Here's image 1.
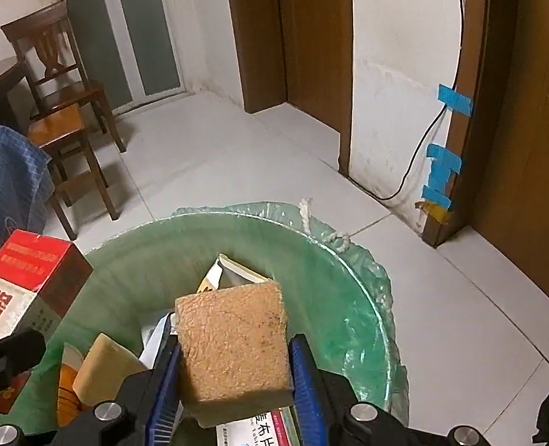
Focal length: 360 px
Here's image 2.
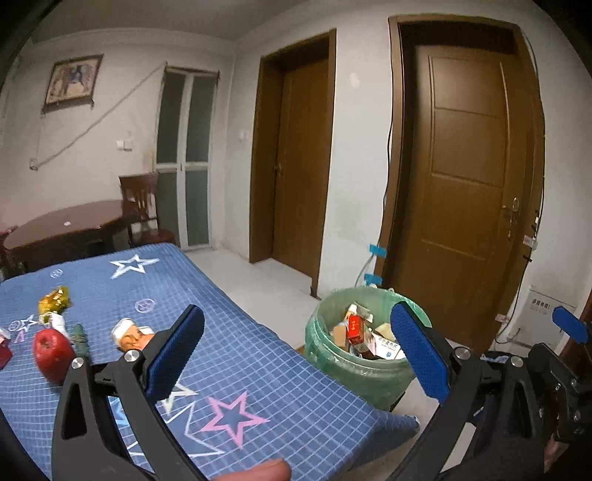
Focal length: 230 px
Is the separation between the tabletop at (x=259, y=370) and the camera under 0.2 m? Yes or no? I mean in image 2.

No

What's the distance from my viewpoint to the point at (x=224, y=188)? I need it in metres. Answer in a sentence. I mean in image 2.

From where the picture was taken, the point at (x=224, y=188) is about 2.6 m away.

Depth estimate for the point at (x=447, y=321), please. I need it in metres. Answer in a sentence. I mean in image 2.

The z-distance from the camera to the point at (x=447, y=321) is 1.3 m.

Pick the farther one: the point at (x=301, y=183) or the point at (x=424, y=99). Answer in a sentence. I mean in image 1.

Between the point at (x=301, y=183) and the point at (x=424, y=99), the greater distance from the camera belongs to the point at (x=301, y=183).

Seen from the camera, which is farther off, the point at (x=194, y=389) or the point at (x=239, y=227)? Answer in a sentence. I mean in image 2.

Of the two, the point at (x=194, y=389) and the point at (x=239, y=227), the farther is the point at (x=239, y=227).

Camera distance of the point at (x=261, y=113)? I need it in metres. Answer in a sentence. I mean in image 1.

The depth at the point at (x=261, y=113) is 2.2 m.

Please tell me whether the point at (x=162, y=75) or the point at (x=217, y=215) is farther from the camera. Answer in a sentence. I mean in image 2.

When the point at (x=162, y=75) and the point at (x=217, y=215) are compared by camera distance, the farther is the point at (x=217, y=215).

